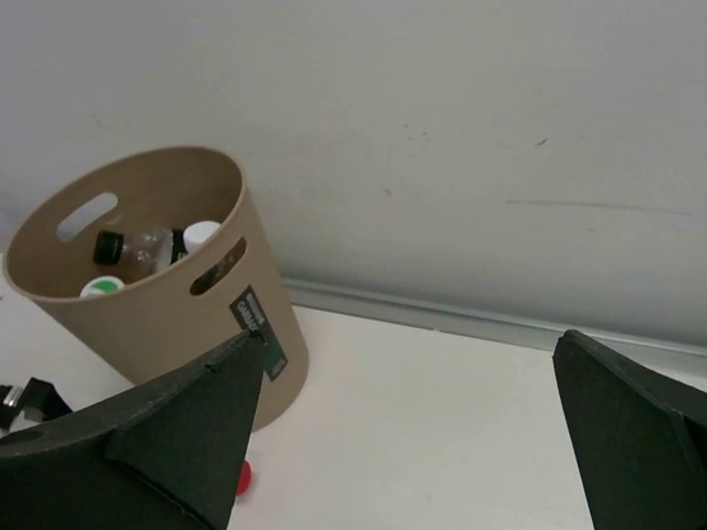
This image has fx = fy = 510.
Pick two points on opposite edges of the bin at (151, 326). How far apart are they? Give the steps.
Real size ≈ 28.6 cm
Edges: (72, 182), (306, 370)
Size in the image = √((306 - 72)² + (370 - 182)²) = 300 px
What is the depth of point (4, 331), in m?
0.68
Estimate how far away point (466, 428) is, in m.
0.50
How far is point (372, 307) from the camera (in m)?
0.64
